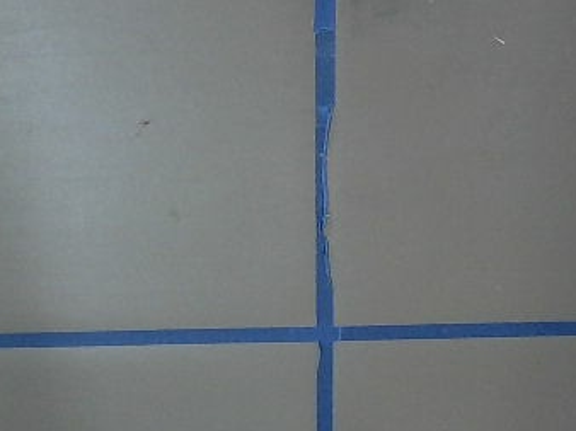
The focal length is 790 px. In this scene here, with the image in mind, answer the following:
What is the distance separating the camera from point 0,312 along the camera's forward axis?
0.454 m

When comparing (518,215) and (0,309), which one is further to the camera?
(0,309)

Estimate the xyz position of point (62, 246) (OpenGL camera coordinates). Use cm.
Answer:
(-12.1, -1.6, -43.6)

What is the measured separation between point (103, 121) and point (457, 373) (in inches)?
9.69

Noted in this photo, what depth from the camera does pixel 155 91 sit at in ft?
1.313

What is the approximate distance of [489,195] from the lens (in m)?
0.419

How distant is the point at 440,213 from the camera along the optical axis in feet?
1.391

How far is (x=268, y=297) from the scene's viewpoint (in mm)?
447

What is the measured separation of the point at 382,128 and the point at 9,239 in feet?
0.681

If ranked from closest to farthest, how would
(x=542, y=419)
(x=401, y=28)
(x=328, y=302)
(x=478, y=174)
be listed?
(x=401, y=28) → (x=478, y=174) → (x=328, y=302) → (x=542, y=419)

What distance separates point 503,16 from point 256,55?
124 millimetres

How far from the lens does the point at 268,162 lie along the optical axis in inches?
16.31

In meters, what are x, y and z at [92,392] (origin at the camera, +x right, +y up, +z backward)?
(-0.113, -0.103, -0.475)

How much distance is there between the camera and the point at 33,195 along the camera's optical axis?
425 millimetres

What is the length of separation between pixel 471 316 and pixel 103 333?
209 millimetres

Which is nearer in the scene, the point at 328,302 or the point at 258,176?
the point at 258,176

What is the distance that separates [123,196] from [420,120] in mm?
161

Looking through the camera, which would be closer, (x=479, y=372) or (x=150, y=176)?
(x=150, y=176)

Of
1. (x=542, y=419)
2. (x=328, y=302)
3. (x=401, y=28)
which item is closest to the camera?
(x=401, y=28)

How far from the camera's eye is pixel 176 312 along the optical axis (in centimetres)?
45.2

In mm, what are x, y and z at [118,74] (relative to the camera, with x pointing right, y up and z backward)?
(-84, 70, -397)

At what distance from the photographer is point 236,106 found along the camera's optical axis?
15.84 inches
